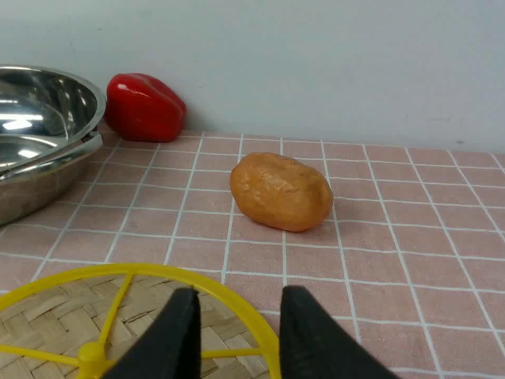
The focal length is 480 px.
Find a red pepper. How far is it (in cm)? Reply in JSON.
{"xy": [145, 109], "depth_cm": 49.7}
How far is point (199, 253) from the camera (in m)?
0.37
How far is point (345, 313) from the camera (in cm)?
32.0
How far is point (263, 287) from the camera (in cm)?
33.9
